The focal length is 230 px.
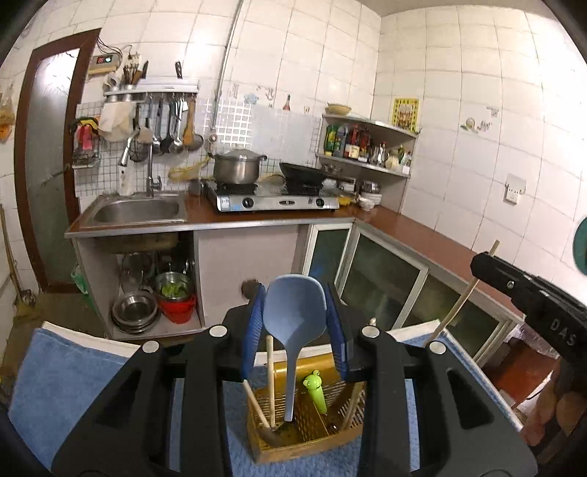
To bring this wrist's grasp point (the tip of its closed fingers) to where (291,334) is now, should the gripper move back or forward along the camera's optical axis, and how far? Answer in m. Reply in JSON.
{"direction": "back", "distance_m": 0.027}

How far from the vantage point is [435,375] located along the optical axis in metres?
0.05

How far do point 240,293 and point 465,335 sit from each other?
4.001 ft

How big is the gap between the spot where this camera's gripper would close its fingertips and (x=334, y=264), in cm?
134.8

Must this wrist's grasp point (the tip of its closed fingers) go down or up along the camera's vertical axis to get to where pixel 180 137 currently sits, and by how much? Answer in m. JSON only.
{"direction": "up", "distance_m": 0.593}

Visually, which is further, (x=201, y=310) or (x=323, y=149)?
(x=323, y=149)

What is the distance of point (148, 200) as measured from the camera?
104.6 centimetres

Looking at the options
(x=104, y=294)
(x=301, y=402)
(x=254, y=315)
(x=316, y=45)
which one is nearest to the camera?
(x=254, y=315)

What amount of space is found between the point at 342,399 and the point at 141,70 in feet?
5.39

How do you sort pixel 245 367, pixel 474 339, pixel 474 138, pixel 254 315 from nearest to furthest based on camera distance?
1. pixel 245 367
2. pixel 254 315
3. pixel 474 339
4. pixel 474 138

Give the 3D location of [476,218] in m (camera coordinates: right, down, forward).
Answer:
(1.198, -0.103, 1.120)

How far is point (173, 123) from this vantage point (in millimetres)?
1057

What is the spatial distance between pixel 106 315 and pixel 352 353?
1333 millimetres

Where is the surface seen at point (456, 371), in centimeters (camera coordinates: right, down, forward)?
(5.3, 4.5, 4.9)

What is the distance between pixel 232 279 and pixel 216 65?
51.51 inches

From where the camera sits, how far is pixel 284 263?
1301mm

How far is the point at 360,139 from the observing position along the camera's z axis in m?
1.59

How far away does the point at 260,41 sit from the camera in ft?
3.65

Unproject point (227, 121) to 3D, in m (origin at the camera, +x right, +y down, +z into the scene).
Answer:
(-0.420, -0.714, 1.274)

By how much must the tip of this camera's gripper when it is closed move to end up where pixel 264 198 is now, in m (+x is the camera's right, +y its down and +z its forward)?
(-0.138, -0.208, 0.954)

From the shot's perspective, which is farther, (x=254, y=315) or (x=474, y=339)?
(x=474, y=339)

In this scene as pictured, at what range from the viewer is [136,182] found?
1110 millimetres

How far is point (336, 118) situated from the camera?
153.7 cm

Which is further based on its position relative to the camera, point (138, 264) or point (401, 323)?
point (138, 264)

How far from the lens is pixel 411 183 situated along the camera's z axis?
1.55 metres

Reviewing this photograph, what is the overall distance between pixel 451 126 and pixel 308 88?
3.568 ft

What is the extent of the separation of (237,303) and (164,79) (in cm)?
142.1
